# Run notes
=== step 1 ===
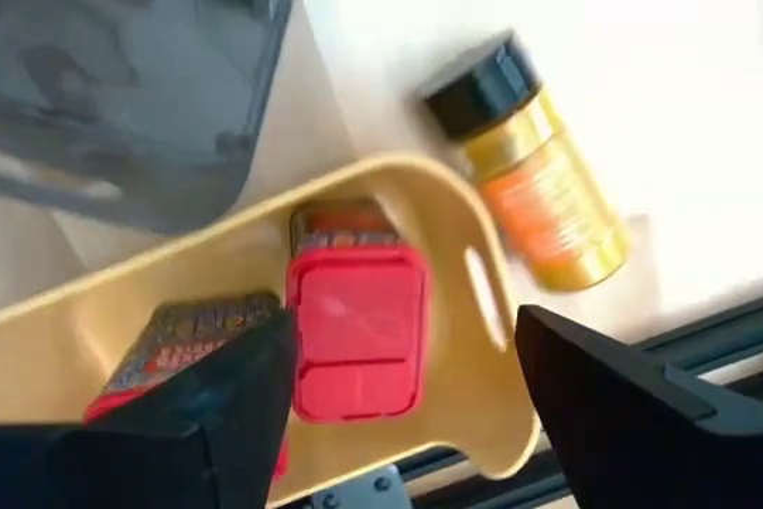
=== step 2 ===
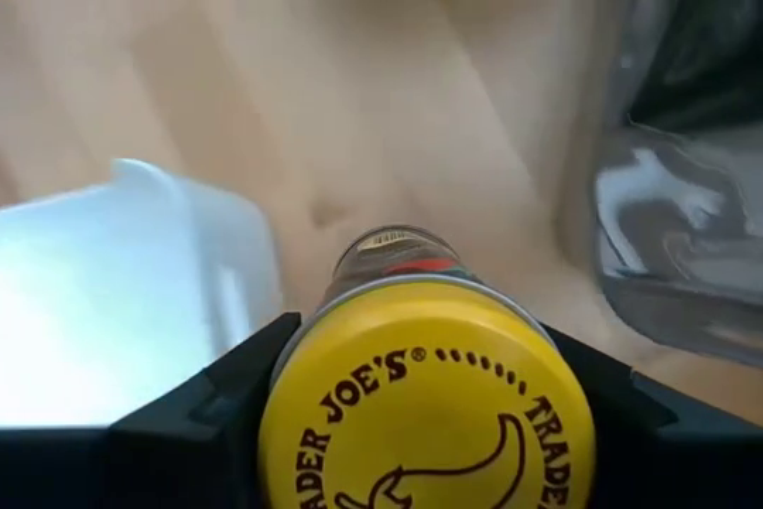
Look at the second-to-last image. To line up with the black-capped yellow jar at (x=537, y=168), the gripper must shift right.
